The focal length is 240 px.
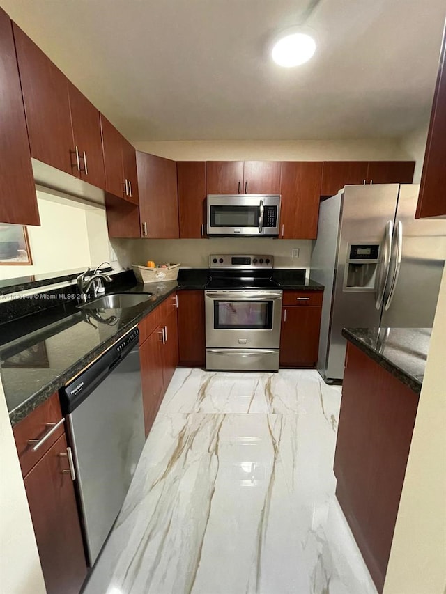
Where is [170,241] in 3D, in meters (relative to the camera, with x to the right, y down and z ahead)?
(-0.65, -0.69, 3.00)

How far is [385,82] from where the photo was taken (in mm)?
1732

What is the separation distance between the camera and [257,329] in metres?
2.50

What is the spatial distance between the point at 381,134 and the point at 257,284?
2.03 metres

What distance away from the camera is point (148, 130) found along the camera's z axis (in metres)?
2.46

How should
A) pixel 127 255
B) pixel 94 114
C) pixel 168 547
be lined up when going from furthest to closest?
pixel 127 255 > pixel 94 114 > pixel 168 547

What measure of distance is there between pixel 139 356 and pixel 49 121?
49.1 inches

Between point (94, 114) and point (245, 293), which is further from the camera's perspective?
point (245, 293)

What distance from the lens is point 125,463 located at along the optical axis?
49.1 inches

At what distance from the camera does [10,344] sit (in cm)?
100

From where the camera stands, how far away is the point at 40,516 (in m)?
0.70

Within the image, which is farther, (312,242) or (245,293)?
(312,242)

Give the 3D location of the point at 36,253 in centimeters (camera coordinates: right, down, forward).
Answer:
(-121, -28, 157)

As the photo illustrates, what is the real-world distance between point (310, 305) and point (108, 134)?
224 centimetres

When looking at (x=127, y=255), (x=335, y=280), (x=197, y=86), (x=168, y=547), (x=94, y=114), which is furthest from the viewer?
(x=127, y=255)

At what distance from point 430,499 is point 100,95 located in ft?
9.18

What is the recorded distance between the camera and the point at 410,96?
1.88m

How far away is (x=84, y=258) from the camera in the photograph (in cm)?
212

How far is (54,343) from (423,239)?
2.72 metres

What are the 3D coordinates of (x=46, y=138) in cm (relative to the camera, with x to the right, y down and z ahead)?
(-79, -71, 108)

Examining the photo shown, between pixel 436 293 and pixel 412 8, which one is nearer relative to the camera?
pixel 412 8

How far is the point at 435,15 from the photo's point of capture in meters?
1.22

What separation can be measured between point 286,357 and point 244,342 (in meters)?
0.51
